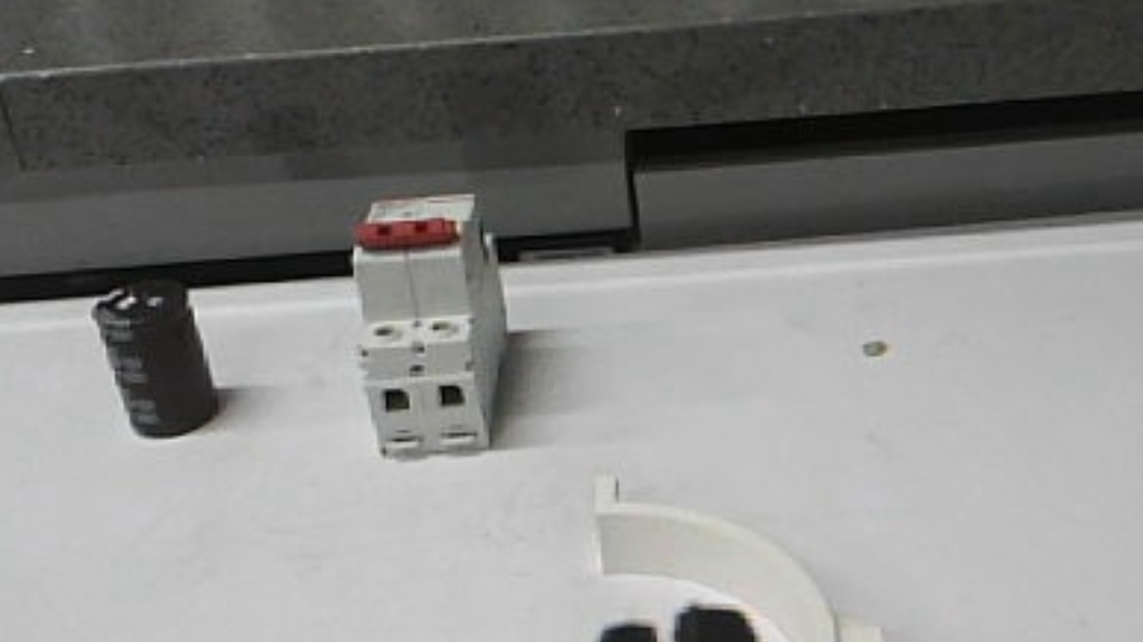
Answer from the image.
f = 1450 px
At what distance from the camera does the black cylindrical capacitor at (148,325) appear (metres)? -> Estimated at 0.476 metres.
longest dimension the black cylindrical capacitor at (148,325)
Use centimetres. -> Maybe 5.2 centimetres.
